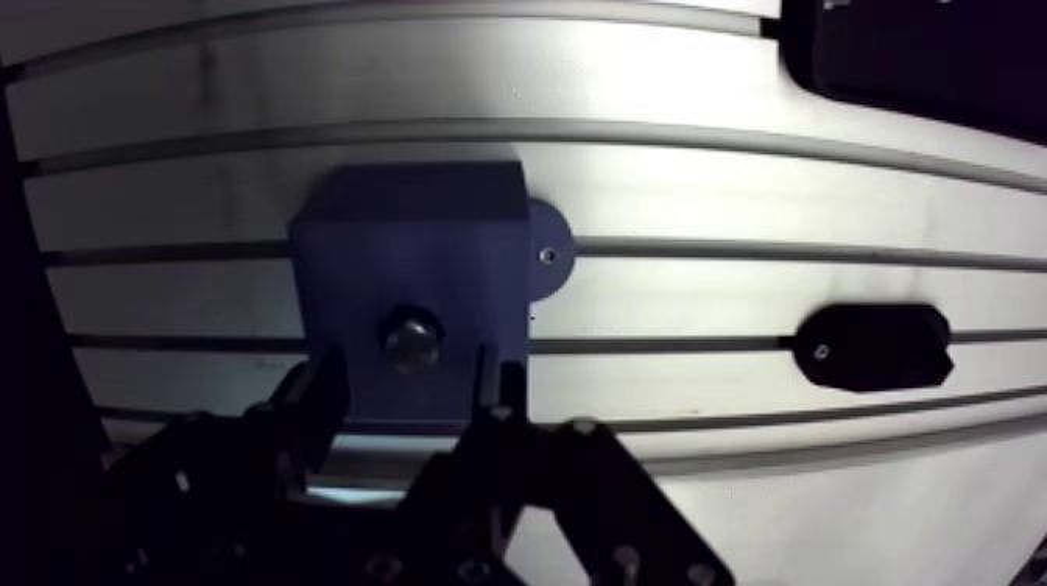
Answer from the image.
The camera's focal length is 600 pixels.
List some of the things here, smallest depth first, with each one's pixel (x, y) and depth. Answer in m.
1. black plastic part: [976, 64], 0.208 m
2. black plastic part: [857, 348], 0.260 m

